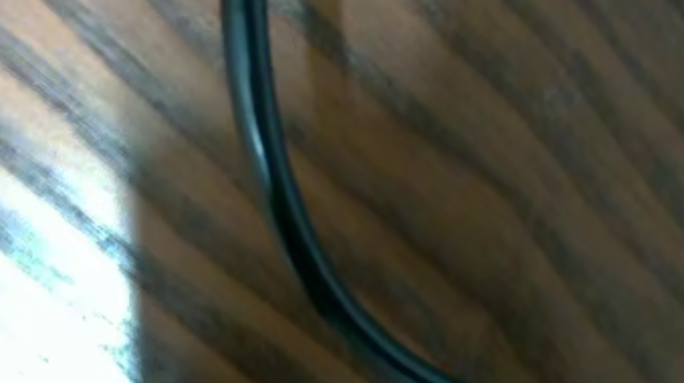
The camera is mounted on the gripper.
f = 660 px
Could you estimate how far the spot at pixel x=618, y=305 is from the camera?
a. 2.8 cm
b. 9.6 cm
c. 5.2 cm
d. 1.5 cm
b
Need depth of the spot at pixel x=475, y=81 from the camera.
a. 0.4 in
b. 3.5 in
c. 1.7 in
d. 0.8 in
b
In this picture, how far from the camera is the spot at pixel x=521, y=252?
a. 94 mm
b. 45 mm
a
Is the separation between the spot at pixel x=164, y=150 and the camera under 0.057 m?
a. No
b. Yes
a
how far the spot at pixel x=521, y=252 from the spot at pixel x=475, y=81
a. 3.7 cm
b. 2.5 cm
b
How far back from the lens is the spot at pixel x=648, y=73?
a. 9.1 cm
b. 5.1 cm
a
